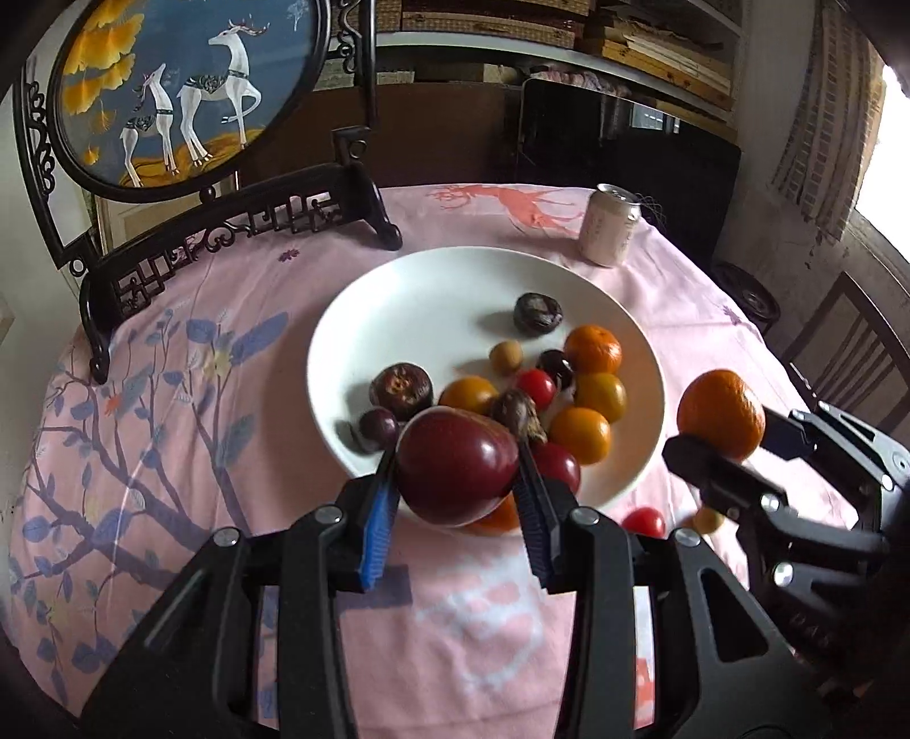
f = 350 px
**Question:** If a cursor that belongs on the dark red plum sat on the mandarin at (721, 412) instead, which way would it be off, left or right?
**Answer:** right

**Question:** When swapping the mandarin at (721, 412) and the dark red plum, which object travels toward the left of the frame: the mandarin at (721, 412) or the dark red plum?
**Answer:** the mandarin

